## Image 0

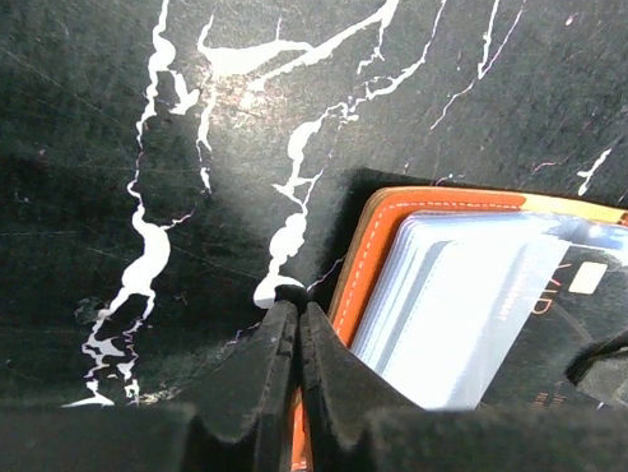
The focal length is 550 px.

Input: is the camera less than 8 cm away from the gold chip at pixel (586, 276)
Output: No
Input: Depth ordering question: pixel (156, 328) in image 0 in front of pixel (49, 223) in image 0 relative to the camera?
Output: No
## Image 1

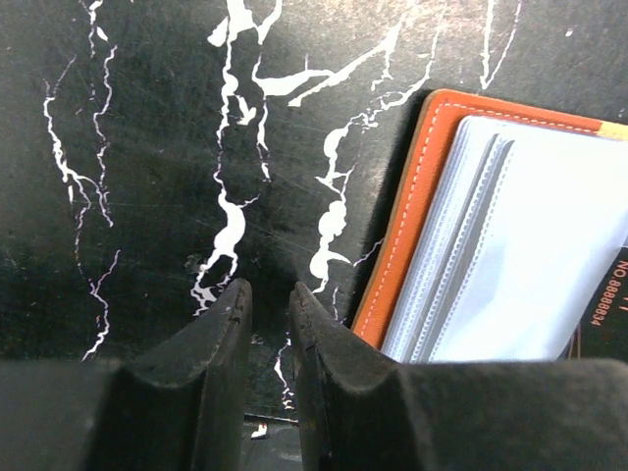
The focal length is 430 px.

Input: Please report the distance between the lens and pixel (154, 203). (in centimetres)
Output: 13.2 cm
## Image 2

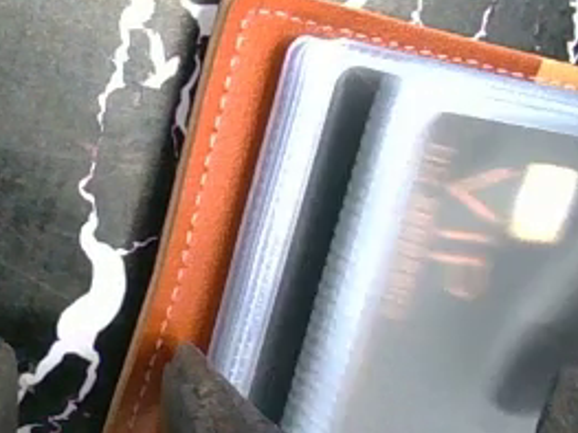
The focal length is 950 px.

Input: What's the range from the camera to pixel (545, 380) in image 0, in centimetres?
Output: 19.9 cm
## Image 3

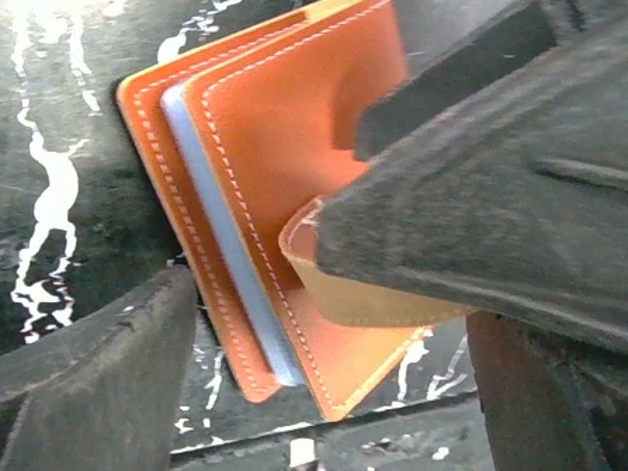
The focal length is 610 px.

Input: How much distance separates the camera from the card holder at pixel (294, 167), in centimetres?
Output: 15.4 cm
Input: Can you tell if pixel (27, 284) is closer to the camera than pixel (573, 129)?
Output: No
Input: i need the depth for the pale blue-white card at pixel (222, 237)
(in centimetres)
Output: 15.5 cm
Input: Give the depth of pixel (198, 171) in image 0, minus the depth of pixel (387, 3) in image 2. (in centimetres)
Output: -3.9 cm
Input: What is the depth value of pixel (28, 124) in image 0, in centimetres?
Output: 9.7 cm
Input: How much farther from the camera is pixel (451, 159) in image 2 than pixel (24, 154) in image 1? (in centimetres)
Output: 3.0 cm
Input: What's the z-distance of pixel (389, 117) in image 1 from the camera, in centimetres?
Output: 13.1 cm
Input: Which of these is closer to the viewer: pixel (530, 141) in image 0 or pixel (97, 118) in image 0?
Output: Pixel (97, 118) in image 0
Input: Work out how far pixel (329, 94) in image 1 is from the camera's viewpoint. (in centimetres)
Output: 12.6 cm
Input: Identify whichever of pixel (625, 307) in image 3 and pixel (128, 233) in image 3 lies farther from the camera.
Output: Pixel (128, 233) in image 3
